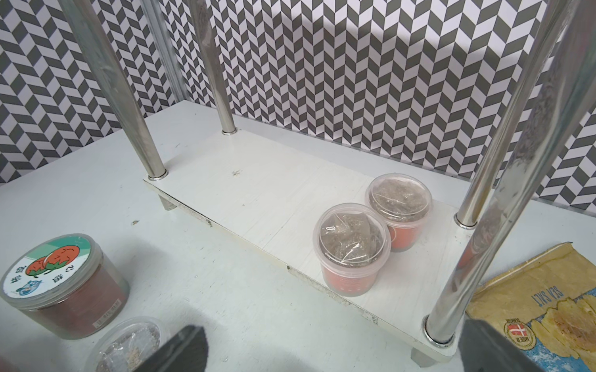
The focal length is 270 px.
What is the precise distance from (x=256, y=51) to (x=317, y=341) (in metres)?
0.57

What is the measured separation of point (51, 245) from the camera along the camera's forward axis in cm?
33.9

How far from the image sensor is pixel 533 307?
0.973 ft

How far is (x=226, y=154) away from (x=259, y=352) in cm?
31.1

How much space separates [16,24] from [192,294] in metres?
0.60

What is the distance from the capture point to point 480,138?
458 millimetres

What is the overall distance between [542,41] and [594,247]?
1.212ft

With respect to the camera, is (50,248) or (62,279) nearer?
(62,279)

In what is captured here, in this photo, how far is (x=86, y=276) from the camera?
31.3 cm

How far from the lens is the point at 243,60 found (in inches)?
25.85

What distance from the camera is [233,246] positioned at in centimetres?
42.4

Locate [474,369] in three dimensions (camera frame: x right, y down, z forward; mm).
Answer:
(54, 52, 78)

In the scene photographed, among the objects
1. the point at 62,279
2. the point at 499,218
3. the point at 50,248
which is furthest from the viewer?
the point at 50,248

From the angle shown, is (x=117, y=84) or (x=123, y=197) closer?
(x=117, y=84)

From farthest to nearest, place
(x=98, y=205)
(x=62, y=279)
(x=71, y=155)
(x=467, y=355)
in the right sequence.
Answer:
(x=71, y=155), (x=98, y=205), (x=62, y=279), (x=467, y=355)

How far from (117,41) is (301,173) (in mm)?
601

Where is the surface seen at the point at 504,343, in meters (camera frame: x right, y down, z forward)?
(0.061, 0.043, 0.074)

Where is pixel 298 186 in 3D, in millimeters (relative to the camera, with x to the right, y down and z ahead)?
(3, 1, 428)

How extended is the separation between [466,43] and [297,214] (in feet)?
1.21

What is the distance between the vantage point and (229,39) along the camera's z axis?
2.124 feet

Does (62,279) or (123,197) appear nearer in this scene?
(62,279)

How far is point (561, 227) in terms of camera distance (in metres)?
0.41

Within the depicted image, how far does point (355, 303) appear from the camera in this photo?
0.28 meters
